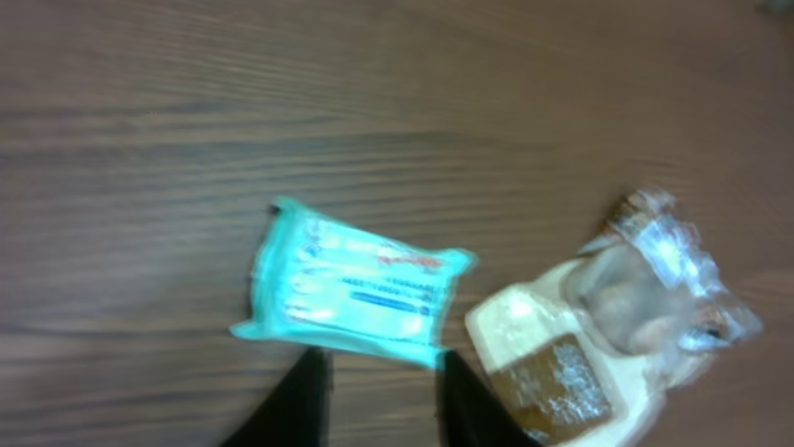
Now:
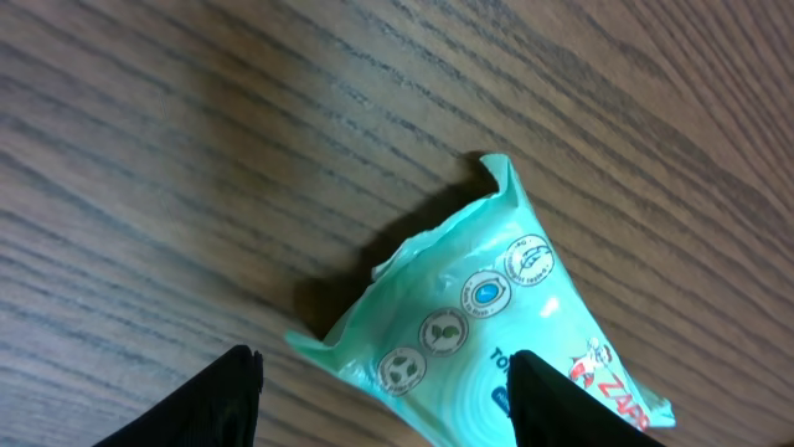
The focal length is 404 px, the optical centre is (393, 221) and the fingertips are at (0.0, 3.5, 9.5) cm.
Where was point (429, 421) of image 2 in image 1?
[329, 327]
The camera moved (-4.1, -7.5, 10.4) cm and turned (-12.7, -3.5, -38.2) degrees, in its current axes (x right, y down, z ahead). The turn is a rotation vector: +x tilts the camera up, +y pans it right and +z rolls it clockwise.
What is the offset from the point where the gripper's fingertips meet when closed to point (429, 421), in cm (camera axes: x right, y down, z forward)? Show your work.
Same point in image 1: (329, 327)
Lens distortion: small
Corrected for the turn = (329, 327) rotated by (12.7, 3.5, 38.2) degrees = (332, 189)
Disparity in y = 189 - 421 = -232 px
Pixels from centre = 189 - 221 = -32 px
Depth = (focal length * move down - pixels from centre * move ahead) / disparity = (404 * (-7.5) - (-32) * 10.4) / (-232) = (-3030 - (-332.8)) / (-232) = -2697.2 / (-232) = 11.6 cm
Right of the camera = (x - centre x) * depth / focal length = (429 - 393) * 11.6 / 404 = 1.0 cm
Down from the camera = (y - centre y) * depth / focal length = (421 - 221) * 11.6 / 404 = 5.7 cm
From the fingertips = (right, down, depth) - fingertips = (1.0, 5.7, 11.6) - (0.0, 3.5, 9.5) = (1.0, 2.2, 2.1) cm
Between the fingers? no
